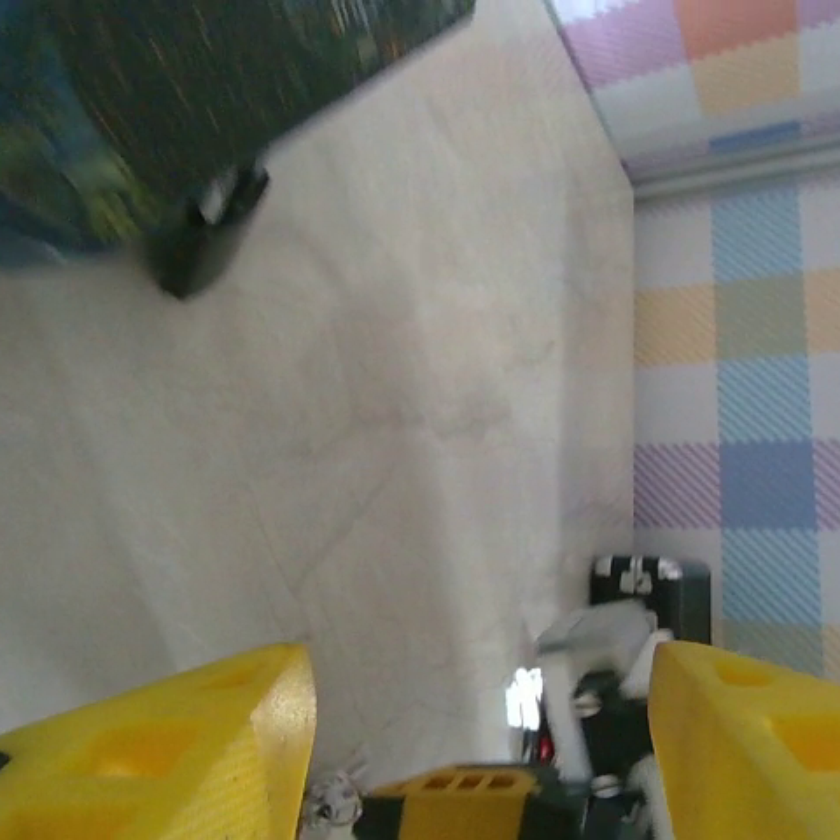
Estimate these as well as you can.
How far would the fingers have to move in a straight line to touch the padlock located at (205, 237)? 0.127 m
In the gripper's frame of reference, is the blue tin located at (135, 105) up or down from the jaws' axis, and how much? up by 0.070 m
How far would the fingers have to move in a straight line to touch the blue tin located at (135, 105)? 0.091 m
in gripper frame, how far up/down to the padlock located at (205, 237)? up by 0.040 m
